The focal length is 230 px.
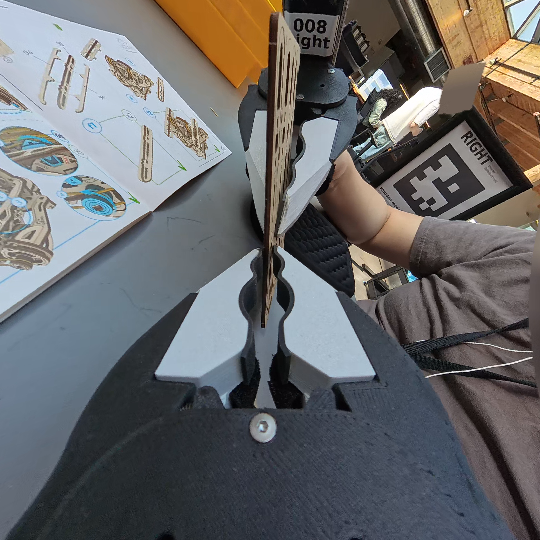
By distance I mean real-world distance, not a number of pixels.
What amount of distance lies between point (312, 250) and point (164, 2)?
0.37 metres

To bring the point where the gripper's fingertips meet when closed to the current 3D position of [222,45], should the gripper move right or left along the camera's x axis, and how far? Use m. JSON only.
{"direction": "left", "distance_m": 0.066}

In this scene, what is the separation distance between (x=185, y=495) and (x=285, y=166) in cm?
14.4

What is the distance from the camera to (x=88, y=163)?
13.9cm

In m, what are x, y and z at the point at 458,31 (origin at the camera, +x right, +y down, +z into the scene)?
(3.930, -4.979, 4.721)

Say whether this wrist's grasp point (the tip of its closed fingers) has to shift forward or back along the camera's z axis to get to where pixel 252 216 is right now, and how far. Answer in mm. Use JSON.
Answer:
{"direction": "forward", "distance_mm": 86}

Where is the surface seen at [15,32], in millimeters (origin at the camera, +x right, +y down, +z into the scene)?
(-153, -143, 136)

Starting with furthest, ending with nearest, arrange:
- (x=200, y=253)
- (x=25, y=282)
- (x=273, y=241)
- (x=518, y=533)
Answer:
(x=518, y=533) → (x=200, y=253) → (x=273, y=241) → (x=25, y=282)

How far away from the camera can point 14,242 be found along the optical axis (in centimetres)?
10.0

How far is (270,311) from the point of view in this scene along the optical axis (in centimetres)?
20.3

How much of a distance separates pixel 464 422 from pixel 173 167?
0.39 m

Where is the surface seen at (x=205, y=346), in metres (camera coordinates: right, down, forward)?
(-0.021, 0.025, 0.073)

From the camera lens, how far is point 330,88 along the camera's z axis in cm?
17.8

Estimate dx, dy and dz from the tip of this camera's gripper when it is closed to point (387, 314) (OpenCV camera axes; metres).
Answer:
(0.193, 0.087, 0.219)

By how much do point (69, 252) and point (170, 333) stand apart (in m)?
0.08

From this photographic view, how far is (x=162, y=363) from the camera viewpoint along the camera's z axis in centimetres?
6.8

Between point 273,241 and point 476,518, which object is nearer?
point 476,518

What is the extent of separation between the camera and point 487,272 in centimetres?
32.1

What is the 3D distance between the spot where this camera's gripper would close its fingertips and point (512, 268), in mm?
362

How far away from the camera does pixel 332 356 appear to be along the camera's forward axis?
0.228 feet

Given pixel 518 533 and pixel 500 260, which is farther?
pixel 500 260

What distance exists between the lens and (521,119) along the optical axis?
4.66 m

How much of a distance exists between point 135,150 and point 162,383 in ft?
0.55

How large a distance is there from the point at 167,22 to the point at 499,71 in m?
7.55

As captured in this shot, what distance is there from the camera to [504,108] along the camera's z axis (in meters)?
4.90

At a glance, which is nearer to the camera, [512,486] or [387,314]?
[512,486]

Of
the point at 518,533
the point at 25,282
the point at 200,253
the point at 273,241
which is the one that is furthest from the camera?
the point at 518,533
